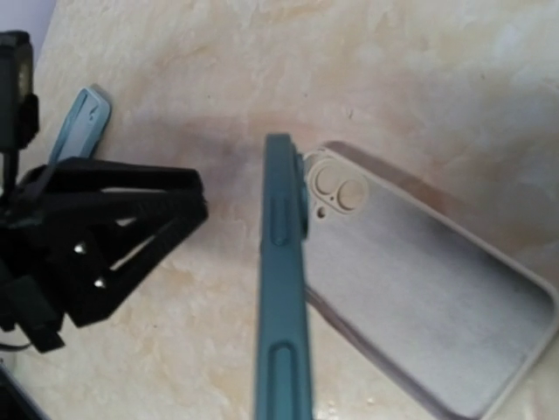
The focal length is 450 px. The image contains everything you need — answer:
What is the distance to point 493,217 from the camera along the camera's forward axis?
18.5cm

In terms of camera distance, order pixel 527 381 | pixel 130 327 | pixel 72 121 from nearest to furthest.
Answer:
pixel 527 381 < pixel 130 327 < pixel 72 121

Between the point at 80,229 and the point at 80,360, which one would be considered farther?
the point at 80,360

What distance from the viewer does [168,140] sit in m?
0.34

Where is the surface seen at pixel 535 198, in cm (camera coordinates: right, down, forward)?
(11.1, -0.5, 17.4)

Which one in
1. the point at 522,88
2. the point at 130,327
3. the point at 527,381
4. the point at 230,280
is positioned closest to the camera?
the point at 527,381

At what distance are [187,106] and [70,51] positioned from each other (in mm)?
297

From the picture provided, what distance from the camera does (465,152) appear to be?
0.648ft

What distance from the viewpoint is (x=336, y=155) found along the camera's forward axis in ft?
0.80

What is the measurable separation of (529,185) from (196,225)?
0.15 m

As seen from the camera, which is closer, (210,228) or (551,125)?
(551,125)

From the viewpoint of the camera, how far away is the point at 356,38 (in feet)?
0.82

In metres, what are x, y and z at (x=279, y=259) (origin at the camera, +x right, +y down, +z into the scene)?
(0.001, 0.009, 0.078)

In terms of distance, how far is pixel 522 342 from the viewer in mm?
167

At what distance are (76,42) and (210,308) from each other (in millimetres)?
422

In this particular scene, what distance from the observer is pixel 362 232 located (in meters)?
0.23

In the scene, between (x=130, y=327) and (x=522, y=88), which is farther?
(x=130, y=327)

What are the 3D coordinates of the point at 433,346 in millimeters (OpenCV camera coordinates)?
(72, 62, 190)

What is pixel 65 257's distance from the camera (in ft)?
0.62

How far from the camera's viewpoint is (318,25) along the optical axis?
0.883ft

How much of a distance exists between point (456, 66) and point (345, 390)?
17.1cm

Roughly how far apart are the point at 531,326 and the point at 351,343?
0.284 ft

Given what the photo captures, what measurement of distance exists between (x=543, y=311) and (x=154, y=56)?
14.24 inches
